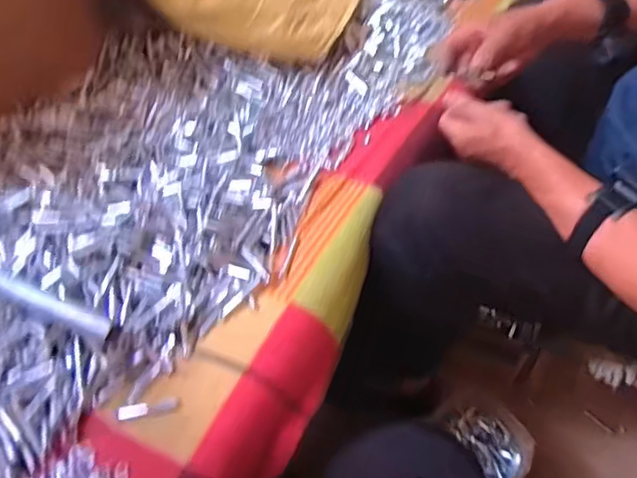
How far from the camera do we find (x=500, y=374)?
869 mm

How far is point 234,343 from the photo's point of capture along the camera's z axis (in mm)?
562

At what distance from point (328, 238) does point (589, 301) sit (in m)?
0.29

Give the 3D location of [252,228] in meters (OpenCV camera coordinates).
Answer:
(-0.073, -0.012, 0.631)

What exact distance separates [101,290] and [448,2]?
74.8cm

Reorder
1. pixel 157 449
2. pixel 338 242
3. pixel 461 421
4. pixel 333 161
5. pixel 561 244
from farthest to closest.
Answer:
pixel 461 421 → pixel 333 161 → pixel 338 242 → pixel 561 244 → pixel 157 449

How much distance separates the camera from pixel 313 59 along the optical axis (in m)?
0.78

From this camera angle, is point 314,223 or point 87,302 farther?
point 314,223

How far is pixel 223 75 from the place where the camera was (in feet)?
2.65

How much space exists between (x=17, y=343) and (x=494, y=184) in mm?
487

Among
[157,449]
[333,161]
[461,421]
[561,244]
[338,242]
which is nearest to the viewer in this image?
[157,449]

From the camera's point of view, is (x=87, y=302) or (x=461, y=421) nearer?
(x=87, y=302)

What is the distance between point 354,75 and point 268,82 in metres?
0.12

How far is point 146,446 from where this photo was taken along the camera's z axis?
0.51 m

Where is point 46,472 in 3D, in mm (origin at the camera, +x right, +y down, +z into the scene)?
(-229, 197, 500)

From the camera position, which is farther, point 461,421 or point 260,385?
point 461,421

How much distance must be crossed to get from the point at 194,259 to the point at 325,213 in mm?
160

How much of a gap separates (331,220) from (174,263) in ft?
0.59

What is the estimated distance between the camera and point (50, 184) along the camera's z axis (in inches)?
25.36

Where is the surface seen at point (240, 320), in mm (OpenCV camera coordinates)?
(-78, 83, 576)

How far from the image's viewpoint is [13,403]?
1.708 ft

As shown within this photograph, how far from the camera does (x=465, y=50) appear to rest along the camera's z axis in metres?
0.70

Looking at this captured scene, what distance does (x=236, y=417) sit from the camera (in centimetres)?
52.0
